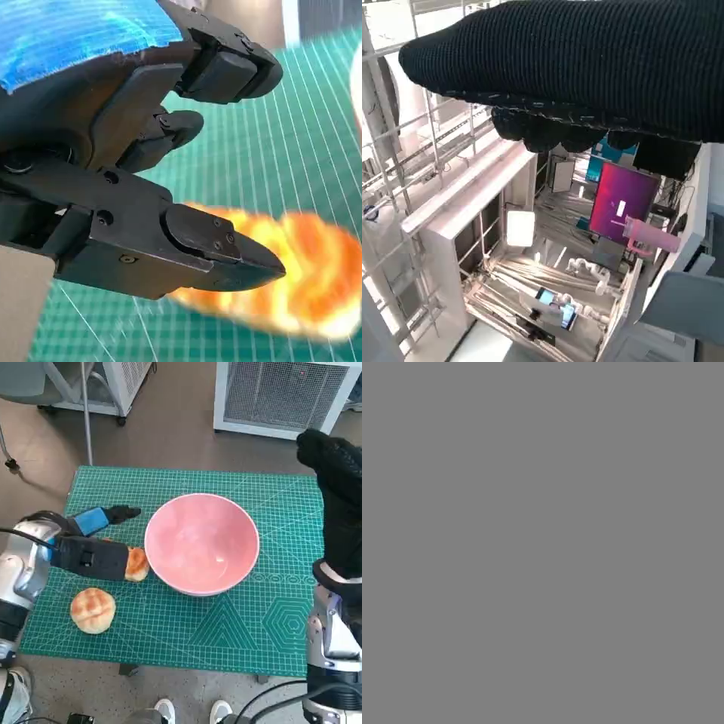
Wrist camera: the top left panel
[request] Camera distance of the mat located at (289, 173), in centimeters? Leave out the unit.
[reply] 22.3
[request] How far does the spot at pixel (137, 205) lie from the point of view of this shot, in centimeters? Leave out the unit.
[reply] 7.7
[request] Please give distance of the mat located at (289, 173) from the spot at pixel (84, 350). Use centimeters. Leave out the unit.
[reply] 18.8
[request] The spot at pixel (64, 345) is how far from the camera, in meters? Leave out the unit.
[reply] 0.197
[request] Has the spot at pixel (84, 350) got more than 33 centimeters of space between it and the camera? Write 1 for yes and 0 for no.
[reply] 0
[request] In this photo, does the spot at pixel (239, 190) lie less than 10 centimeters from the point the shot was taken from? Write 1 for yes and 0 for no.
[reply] 0
